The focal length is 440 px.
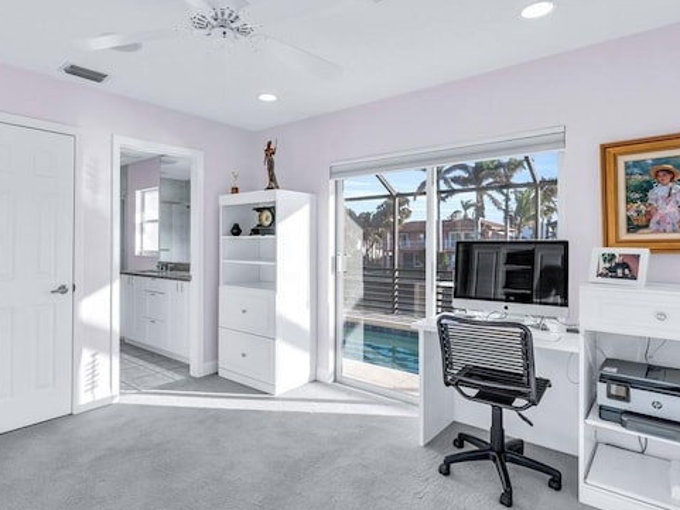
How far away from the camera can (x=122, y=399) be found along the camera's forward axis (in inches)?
134

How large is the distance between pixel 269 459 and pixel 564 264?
203cm

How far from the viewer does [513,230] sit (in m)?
3.06

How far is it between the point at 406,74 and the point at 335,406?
249cm

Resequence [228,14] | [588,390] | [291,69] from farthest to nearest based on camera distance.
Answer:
[291,69]
[588,390]
[228,14]

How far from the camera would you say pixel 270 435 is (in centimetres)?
287

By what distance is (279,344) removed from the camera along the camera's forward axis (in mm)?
3643

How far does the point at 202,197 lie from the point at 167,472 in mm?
2390

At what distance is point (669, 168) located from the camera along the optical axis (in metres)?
2.43

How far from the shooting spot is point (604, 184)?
2601mm

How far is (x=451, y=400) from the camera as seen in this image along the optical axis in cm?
320

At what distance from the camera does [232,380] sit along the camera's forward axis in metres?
3.91

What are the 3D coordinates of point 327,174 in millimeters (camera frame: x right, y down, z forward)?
(-123, -723, 3905)

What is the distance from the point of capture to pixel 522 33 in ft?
8.15

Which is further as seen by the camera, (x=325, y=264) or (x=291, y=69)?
(x=325, y=264)

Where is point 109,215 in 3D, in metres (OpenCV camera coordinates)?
(-1.79, -0.31, 3.28)

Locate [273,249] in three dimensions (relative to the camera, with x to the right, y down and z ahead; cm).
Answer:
(-65, -6, 421)

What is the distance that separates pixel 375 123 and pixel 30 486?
3269 mm

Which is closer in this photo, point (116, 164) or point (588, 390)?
point (588, 390)

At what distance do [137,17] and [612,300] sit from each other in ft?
9.01

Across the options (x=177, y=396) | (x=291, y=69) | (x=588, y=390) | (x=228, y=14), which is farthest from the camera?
(x=177, y=396)

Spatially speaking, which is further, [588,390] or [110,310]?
[110,310]

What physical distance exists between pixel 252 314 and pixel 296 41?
2.23 meters
